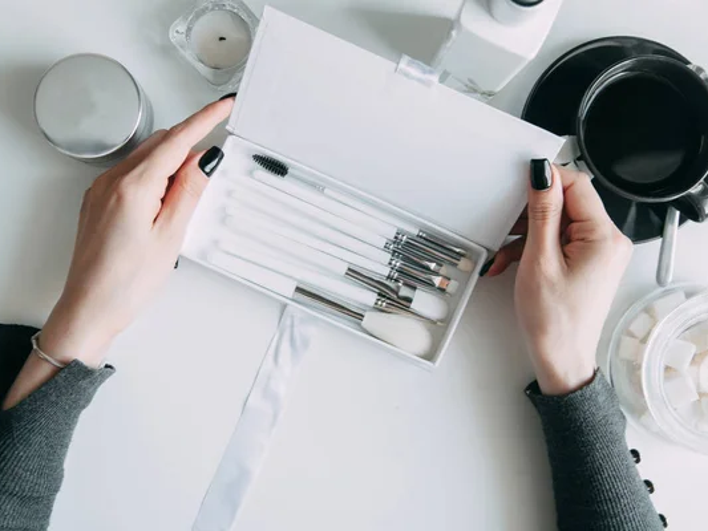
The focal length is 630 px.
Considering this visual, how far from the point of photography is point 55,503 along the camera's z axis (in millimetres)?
520

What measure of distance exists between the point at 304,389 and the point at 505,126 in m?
0.27

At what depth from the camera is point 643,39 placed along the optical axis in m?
0.55

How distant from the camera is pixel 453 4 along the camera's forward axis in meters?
0.55

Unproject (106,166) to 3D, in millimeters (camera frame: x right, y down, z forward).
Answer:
(-214, -86, 540)

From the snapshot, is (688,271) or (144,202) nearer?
(144,202)

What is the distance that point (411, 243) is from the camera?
0.53 m

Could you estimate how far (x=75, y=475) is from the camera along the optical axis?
0.52m

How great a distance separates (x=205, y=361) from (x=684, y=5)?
0.54 metres

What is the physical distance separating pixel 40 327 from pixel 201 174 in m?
0.20

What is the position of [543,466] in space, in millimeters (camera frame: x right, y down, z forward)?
(167, 177, 554)

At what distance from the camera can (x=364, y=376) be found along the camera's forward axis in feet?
1.79

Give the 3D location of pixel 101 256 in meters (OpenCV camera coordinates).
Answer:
(-0.20, -0.01, 0.49)

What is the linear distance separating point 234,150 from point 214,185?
0.03 m

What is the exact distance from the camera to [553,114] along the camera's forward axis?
1.76 feet

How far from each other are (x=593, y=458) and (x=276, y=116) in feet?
1.23

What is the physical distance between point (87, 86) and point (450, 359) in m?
0.38

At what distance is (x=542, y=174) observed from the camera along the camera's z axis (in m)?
0.47

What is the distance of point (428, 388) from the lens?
21.6 inches
